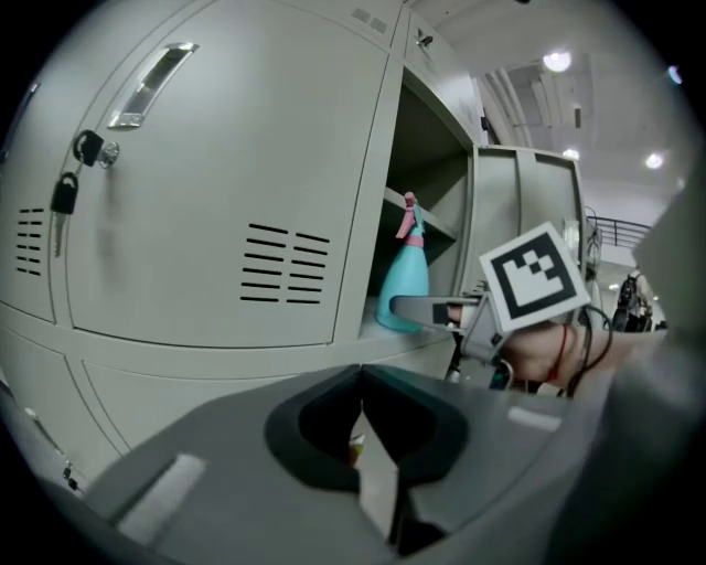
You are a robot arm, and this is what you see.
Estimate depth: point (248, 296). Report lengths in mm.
It's 114mm away.
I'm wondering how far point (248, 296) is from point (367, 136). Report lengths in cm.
approx 18.9cm
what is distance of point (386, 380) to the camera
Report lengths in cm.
8.2cm, roughly.
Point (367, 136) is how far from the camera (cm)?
It's 13.9cm away.
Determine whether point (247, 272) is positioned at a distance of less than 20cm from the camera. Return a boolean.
True
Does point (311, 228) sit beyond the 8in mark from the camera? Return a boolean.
False
